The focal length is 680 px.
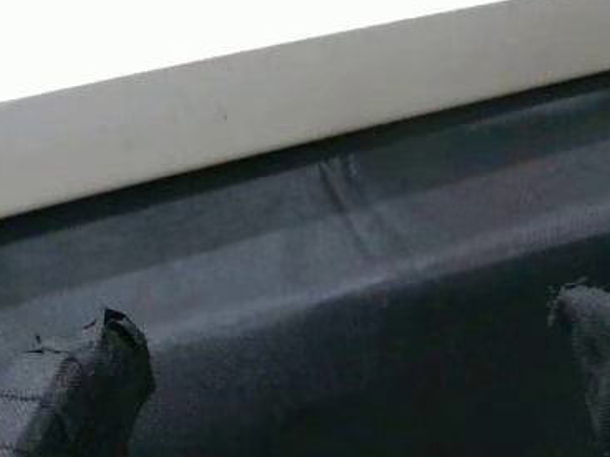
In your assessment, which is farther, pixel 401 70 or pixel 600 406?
pixel 401 70

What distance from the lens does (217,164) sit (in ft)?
0.691

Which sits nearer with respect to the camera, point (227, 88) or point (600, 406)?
point (600, 406)

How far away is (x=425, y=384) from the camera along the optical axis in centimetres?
17.3

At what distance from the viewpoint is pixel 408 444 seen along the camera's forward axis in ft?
0.590

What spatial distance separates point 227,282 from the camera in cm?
17.1

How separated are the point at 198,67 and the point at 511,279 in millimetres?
102

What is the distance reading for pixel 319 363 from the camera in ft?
0.528

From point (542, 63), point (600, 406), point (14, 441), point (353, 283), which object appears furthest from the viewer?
point (542, 63)

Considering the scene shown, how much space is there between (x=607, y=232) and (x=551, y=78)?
0.071 meters

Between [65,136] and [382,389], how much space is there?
0.105 m

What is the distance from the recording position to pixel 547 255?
0.175m

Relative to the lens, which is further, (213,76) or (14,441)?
(213,76)

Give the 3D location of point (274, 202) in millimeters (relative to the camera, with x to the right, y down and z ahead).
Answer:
(-9, -7, 195)

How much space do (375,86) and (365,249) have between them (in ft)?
0.190

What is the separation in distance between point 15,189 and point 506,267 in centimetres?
13.0

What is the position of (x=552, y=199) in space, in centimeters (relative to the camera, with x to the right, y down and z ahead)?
(7.0, -0.8, 18.9)

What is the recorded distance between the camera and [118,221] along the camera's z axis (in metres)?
0.192

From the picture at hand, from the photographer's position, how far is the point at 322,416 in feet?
0.543

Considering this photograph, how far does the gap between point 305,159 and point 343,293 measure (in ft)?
0.194

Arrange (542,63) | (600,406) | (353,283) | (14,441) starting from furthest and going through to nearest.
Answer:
(542,63)
(353,283)
(600,406)
(14,441)

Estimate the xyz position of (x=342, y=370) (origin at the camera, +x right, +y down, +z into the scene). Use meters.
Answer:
(0.009, 0.035, 0.163)

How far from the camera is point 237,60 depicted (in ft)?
0.632
